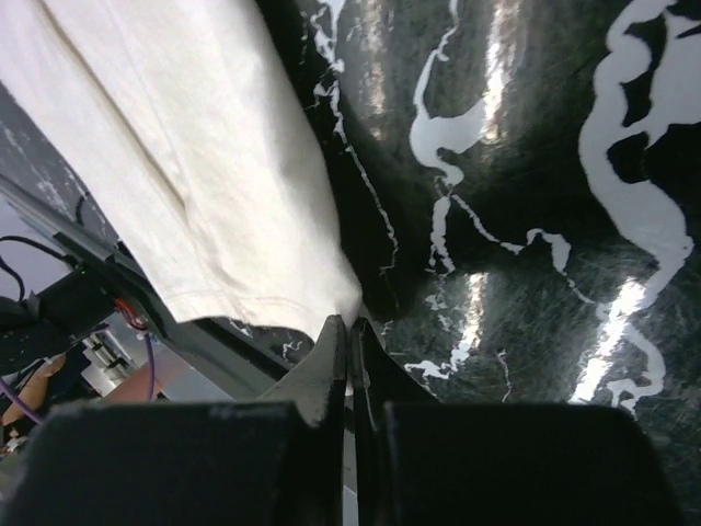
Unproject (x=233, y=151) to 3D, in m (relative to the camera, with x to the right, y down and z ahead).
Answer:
(-0.039, -0.038, 0.139)

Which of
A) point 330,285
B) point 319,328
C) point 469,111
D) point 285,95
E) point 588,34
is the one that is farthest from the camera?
point 319,328

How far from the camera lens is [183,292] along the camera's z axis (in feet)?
0.848

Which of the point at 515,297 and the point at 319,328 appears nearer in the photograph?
the point at 515,297

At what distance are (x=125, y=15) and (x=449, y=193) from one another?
11.9 centimetres

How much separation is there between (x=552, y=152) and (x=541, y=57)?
1.9cm

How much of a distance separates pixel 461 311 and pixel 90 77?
0.615 feet

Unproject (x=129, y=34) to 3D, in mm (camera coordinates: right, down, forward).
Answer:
(-74, -77, 140)

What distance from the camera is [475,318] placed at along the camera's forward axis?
0.447ft

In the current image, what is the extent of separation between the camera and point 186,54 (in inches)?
5.03

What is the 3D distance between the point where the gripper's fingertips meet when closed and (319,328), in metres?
0.019

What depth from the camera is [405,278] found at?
0.146m

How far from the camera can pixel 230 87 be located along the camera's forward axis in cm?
12.2

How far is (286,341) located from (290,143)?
0.157 m

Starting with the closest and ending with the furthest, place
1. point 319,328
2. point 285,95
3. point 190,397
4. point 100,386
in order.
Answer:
point 285,95 < point 319,328 < point 190,397 < point 100,386

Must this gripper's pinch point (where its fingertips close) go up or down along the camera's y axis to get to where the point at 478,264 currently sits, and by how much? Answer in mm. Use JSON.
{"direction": "up", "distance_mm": 20}

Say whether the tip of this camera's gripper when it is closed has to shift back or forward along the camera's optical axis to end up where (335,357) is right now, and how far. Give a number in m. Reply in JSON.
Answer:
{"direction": "back", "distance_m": 0.048}

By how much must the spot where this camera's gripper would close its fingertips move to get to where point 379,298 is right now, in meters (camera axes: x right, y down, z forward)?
(0.011, -0.008, 0.015)

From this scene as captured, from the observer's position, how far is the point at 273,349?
280 millimetres

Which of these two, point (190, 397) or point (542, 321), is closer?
point (542, 321)

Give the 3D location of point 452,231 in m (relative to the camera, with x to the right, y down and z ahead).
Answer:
(0.027, -0.010, 0.119)

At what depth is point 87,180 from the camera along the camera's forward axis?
0.832 feet

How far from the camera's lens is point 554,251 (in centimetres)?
10.3

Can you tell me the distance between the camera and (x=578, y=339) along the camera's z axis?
0.377ft

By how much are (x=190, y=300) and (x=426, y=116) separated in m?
0.203

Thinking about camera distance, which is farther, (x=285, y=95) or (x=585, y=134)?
(x=285, y=95)

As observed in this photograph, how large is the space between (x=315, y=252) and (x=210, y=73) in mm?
61
